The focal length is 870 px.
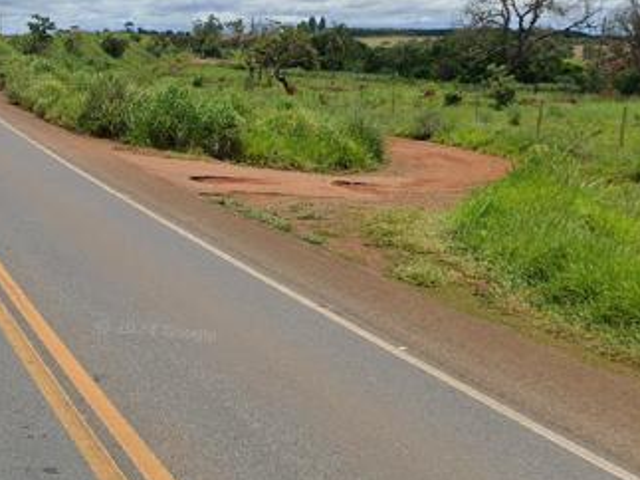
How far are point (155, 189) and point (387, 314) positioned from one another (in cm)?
739

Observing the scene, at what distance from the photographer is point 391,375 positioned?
6.07 m

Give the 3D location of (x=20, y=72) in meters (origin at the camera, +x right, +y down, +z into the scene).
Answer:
(-11.58, -6.50, 34.17)

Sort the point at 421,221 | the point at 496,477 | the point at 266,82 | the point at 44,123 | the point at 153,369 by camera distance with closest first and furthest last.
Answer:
the point at 496,477, the point at 153,369, the point at 421,221, the point at 44,123, the point at 266,82

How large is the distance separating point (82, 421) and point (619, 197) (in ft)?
36.6

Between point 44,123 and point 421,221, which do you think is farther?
point 44,123

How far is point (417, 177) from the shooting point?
19.0m

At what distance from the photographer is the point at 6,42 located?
65.3 meters

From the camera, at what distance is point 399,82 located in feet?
218

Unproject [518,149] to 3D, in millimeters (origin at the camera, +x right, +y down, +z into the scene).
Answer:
(5318, -2422, 23260)

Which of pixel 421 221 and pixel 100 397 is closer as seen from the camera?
pixel 100 397

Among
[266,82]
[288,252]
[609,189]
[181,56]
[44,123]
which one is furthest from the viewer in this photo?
[181,56]

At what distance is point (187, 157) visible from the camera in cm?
1910

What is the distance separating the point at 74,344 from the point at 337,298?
2.62 metres

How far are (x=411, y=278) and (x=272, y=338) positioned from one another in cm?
263

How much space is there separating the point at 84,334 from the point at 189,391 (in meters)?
1.38

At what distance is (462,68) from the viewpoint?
258 feet

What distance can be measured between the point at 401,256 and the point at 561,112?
28.9 metres

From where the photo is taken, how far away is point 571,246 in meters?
8.73

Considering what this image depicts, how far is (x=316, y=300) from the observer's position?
794 cm

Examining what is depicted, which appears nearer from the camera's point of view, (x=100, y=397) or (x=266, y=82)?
(x=100, y=397)

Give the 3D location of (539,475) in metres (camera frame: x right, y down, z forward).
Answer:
(1.18, 1.26, 4.65)

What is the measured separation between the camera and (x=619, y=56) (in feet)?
221
